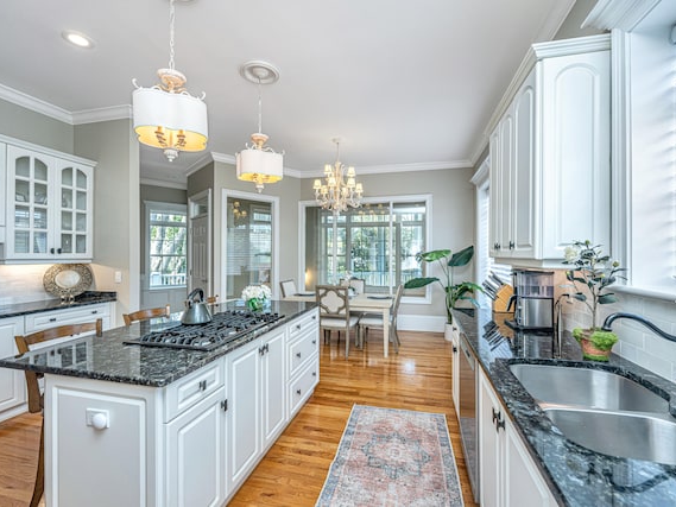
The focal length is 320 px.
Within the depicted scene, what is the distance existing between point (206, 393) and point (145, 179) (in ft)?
20.4

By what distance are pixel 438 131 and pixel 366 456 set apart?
371 centimetres

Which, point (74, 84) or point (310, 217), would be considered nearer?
point (74, 84)

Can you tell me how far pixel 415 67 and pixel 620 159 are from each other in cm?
182

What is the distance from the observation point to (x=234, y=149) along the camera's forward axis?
16.1ft

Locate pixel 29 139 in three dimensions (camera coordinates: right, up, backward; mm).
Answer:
(-3166, 1170, -3268)

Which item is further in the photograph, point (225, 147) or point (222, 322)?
point (225, 147)

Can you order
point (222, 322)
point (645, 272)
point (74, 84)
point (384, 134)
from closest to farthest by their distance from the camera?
1. point (645, 272)
2. point (222, 322)
3. point (74, 84)
4. point (384, 134)

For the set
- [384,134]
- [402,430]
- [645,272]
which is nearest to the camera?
[645,272]

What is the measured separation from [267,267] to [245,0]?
14.3 feet

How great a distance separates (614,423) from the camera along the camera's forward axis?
1.04 m

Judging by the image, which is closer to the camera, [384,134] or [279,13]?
[279,13]

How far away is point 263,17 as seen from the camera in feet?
6.93

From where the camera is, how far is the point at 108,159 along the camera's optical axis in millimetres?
3499

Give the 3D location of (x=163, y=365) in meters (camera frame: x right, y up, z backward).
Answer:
(-0.76, -0.48, -1.38)

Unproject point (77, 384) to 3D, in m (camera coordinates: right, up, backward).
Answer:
(-1.11, -0.56, -1.36)

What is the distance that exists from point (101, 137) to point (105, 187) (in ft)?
1.82

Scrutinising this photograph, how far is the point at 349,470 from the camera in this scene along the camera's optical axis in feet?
6.75

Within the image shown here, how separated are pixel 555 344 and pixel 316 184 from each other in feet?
10.7

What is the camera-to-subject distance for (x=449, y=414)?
9.08 feet

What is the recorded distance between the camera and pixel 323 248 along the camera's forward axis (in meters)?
6.29

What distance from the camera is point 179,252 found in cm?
682

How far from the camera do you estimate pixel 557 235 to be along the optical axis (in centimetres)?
158
